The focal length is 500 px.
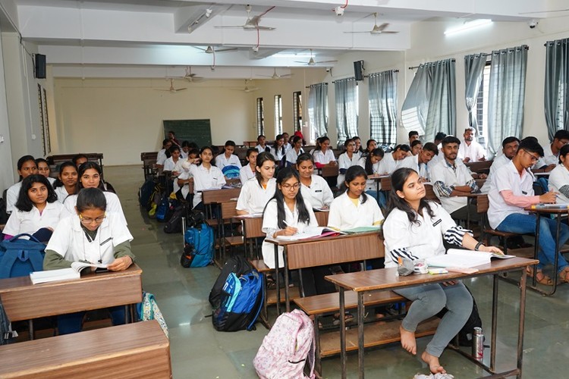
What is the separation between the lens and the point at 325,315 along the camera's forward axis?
3701mm

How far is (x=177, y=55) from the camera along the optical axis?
11297mm

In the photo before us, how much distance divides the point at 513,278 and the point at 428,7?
12.1 ft

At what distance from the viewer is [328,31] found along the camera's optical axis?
9312 mm

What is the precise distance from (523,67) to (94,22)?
656 centimetres

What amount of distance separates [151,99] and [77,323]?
57.6 feet

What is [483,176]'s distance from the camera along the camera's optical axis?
6859 millimetres

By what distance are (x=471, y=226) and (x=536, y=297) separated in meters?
1.47

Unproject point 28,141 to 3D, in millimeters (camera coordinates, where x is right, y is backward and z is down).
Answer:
(-3739, -7344, -704)

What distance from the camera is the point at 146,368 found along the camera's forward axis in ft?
5.94

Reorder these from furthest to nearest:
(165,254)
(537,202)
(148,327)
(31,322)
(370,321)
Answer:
(165,254)
(537,202)
(370,321)
(31,322)
(148,327)

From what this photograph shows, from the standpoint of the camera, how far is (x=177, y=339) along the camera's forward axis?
3395mm

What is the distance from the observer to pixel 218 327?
3.50m

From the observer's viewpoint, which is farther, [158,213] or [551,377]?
[158,213]

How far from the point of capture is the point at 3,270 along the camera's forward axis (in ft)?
9.13

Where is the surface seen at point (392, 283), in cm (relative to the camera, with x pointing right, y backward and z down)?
(49, -226, 42)

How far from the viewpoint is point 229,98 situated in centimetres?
2056

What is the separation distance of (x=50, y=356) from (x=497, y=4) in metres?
6.91

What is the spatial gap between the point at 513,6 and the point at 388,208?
17.5 ft

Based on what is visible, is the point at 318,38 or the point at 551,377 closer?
the point at 551,377

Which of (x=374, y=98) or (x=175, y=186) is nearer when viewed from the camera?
(x=175, y=186)

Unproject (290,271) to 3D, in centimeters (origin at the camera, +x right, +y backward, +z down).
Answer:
(5, -420, 69)

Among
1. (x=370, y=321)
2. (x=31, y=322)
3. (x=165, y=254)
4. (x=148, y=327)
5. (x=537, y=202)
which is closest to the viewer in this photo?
(x=148, y=327)
